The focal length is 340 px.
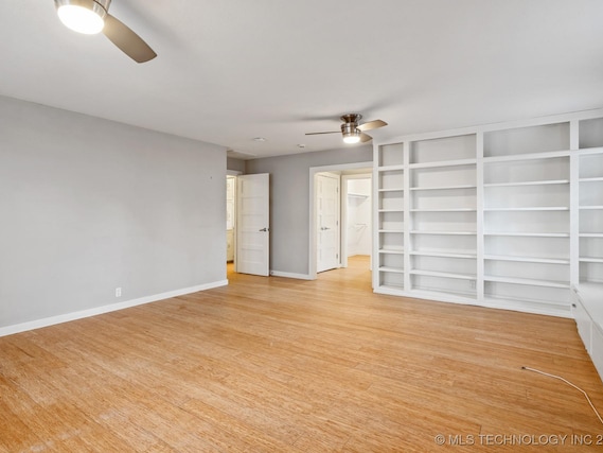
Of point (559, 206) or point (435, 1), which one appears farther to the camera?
point (559, 206)

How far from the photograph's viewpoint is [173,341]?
340 cm

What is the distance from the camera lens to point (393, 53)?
2686 millimetres

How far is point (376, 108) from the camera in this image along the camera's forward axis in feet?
13.2

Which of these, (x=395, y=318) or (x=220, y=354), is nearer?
(x=220, y=354)

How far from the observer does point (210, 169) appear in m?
5.85

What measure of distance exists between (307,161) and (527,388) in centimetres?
516

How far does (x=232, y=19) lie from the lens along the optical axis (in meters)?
2.20

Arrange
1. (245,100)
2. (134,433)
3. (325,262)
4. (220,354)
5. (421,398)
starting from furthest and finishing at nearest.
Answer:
(325,262), (245,100), (220,354), (421,398), (134,433)

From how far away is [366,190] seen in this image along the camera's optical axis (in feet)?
36.4

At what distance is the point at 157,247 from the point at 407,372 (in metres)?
3.87

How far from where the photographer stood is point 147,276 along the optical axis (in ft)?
16.0

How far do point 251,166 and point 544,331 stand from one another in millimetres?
5906

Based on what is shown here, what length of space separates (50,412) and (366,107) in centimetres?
400

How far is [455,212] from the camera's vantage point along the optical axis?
525cm

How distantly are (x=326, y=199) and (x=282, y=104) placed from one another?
165 inches

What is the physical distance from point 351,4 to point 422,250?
4.11 m

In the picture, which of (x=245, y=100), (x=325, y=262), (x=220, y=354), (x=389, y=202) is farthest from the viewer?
(x=325, y=262)

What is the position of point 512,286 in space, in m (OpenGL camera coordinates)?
(2.97, -0.85, -4.86)

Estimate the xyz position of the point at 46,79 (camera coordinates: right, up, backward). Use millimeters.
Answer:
(-2399, 1382, -3053)

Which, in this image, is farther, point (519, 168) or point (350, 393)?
point (519, 168)

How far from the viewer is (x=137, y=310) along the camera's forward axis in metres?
4.46

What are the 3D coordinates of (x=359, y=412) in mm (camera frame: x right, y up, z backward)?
(378, -1212, -2211)
